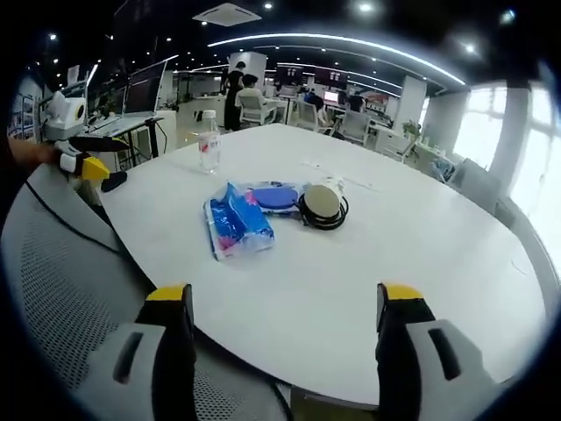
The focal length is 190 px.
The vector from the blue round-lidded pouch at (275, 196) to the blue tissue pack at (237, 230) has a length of 15 centimeters.
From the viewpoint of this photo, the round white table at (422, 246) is 34 centimeters away.
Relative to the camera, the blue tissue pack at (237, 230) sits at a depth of 29 centimeters.
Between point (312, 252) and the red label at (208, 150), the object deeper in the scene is the red label at (208, 150).
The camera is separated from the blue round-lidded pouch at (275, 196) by 42 centimeters.
